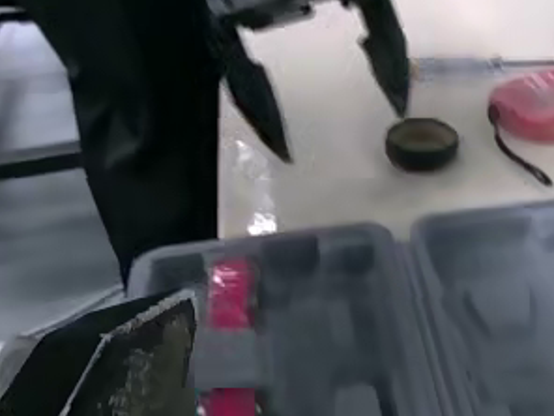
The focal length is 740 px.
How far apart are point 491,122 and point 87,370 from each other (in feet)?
1.323

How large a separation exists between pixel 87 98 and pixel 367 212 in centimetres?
57.7

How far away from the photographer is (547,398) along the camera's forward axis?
260mm

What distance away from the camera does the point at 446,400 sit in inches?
10.17

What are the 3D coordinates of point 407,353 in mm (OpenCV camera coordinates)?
(51, 57, 284)

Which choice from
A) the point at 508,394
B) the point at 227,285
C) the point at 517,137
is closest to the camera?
the point at 508,394

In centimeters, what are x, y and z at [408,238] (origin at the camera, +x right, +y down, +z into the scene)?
(6.6, 1.5, 36.2)

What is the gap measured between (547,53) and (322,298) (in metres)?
0.286

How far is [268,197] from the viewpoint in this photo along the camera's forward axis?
16.25 inches

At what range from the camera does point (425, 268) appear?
1.053 feet

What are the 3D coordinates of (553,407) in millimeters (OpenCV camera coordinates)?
(102, 73, 255)

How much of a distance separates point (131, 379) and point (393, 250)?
0.864 feet

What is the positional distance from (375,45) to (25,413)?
36.1 centimetres

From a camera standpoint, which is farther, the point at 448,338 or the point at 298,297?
the point at 298,297

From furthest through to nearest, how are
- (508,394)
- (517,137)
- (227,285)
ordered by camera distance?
(517,137) → (227,285) → (508,394)

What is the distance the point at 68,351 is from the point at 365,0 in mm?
353

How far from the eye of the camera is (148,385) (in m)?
0.083

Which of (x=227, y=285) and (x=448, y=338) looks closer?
(x=448, y=338)

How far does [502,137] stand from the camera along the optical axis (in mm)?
426

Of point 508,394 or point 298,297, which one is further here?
point 298,297

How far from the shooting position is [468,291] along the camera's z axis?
0.314 meters

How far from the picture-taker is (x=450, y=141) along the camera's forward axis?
16.27 inches

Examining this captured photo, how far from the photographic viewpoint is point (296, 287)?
339 millimetres
